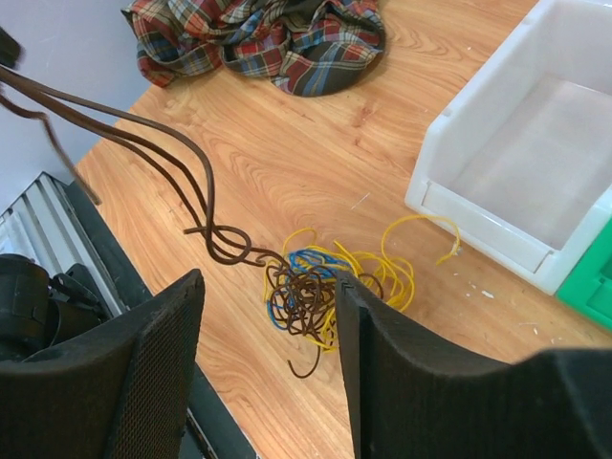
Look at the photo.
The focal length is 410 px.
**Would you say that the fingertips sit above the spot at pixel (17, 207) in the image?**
No.

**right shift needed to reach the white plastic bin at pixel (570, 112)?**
Yes

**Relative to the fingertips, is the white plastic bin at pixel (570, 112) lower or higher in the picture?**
In the picture, the white plastic bin at pixel (570, 112) appears higher than the fingertips.

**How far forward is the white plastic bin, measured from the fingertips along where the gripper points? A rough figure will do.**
Along the gripper's pointing direction, the white plastic bin lies ahead of the fingertips by 201 mm.

